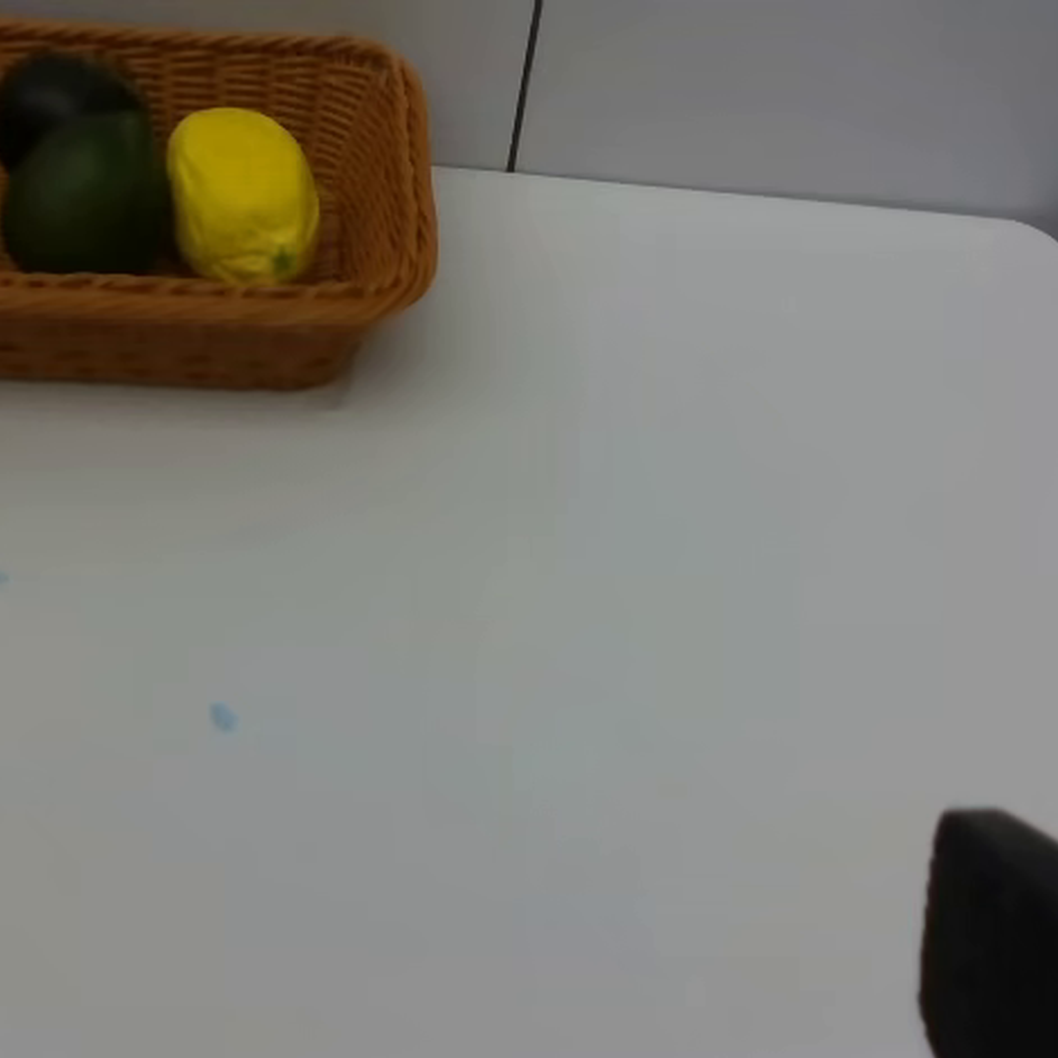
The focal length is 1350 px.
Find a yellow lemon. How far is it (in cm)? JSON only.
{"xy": [245, 196], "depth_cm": 53.8}
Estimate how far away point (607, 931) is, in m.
0.408
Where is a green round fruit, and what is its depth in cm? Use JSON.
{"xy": [86, 201], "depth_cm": 52.3}
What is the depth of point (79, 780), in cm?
43.1
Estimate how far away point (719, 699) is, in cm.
47.1
